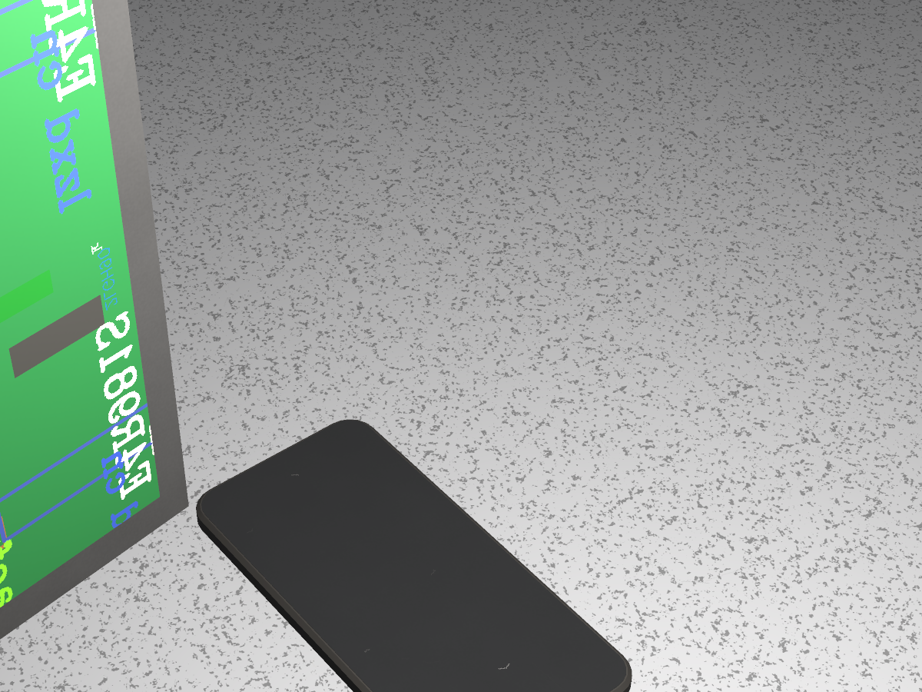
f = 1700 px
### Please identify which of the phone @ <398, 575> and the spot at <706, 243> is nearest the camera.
The phone @ <398, 575>

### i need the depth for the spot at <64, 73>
344 millimeters

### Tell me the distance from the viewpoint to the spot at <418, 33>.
845 millimeters

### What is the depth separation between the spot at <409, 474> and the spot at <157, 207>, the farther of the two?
126 millimeters

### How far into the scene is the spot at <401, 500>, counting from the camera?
599 millimeters

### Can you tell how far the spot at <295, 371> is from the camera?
660 millimeters

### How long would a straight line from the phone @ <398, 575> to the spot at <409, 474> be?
47 millimeters

